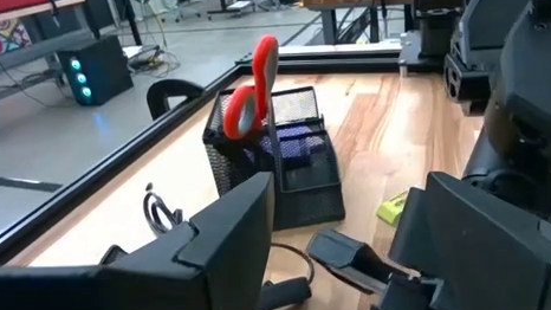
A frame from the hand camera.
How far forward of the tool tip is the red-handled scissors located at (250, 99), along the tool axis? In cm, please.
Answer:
16.4 centimeters
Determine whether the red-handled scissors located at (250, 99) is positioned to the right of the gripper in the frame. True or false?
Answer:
false
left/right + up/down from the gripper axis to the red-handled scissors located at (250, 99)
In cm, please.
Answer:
6.0 centimeters to the left; 2.1 centimeters down
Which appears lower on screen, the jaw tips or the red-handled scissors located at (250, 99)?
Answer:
the jaw tips
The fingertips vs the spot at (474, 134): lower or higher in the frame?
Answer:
lower
